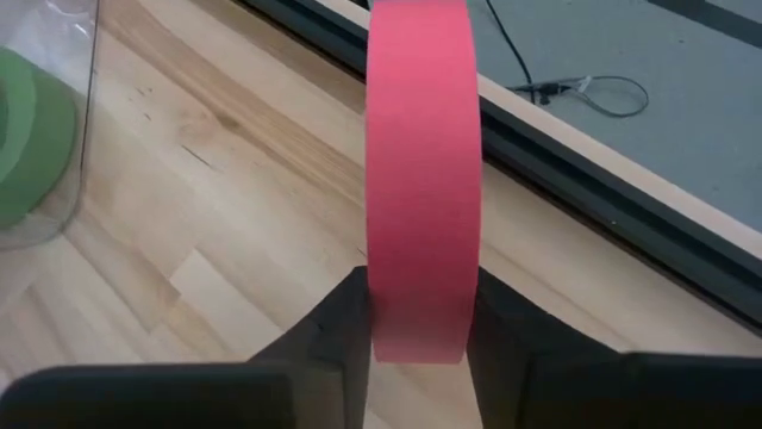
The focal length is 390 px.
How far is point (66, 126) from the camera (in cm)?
23.7
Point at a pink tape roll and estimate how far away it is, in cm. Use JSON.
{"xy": [424, 167], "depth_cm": 7.6}
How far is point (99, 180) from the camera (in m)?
0.235
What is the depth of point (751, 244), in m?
0.160
